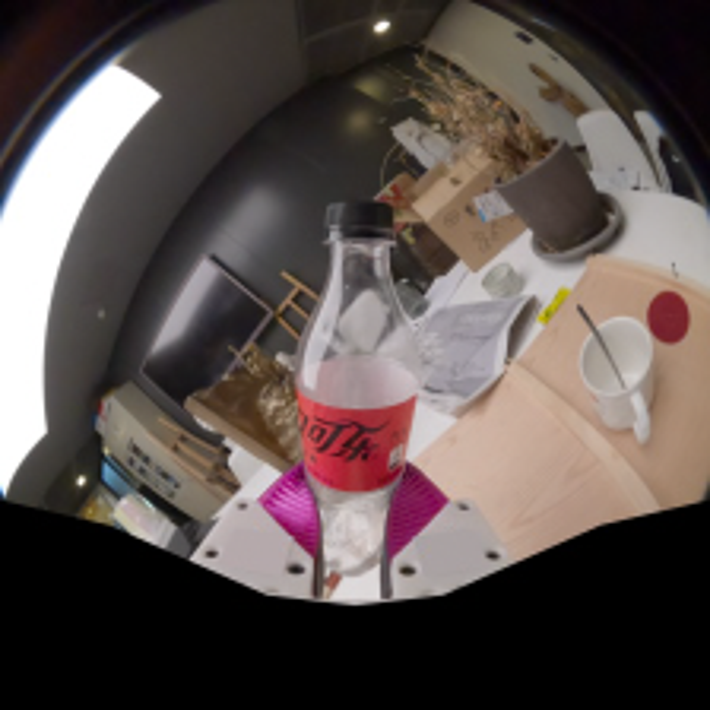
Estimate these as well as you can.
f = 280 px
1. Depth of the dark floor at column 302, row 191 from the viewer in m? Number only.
2.118
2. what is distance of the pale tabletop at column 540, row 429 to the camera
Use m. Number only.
0.281
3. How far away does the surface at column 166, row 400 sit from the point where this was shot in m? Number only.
2.586
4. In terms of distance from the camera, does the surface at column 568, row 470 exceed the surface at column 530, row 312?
nope
